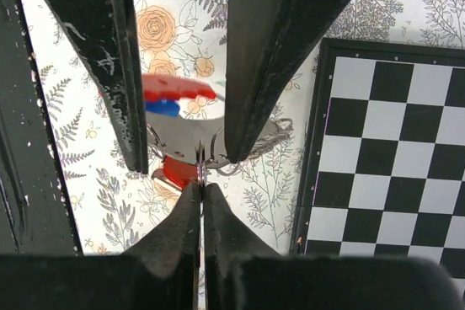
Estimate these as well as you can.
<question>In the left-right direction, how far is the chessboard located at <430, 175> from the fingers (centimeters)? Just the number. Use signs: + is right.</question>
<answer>21.9</answer>
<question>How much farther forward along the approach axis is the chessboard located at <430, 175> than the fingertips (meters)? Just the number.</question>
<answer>0.119</answer>
